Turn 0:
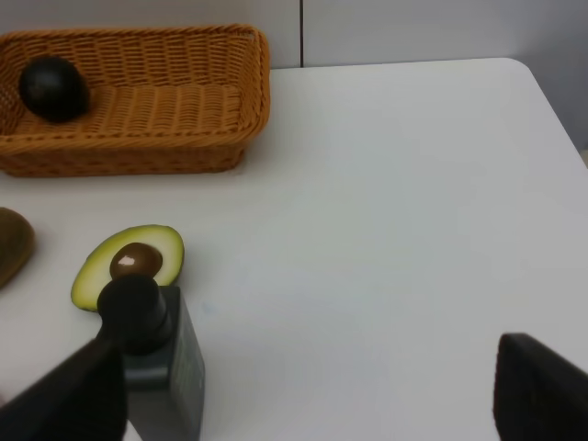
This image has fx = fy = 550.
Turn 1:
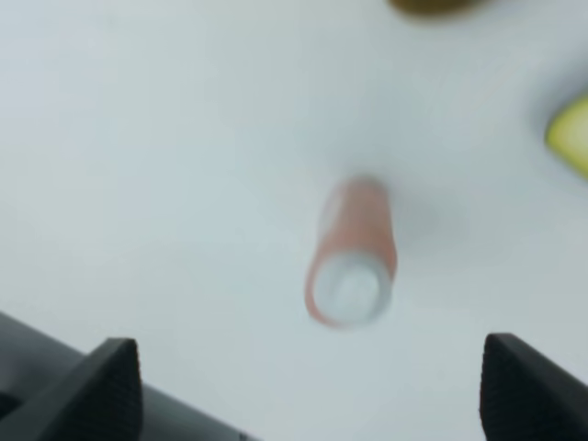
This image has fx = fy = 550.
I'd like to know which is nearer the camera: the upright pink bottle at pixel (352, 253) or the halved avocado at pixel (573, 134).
the upright pink bottle
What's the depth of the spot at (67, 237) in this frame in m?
0.307 meters
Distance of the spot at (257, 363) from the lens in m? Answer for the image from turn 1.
0.322 meters
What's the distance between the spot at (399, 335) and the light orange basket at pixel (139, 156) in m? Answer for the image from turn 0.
0.281 meters
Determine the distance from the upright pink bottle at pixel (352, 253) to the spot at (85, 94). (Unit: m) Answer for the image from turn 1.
0.175 meters
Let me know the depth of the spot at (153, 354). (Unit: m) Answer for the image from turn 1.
0.324 meters
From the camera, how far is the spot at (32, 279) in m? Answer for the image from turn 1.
0.315 meters
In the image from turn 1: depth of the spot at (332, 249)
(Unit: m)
0.201 meters
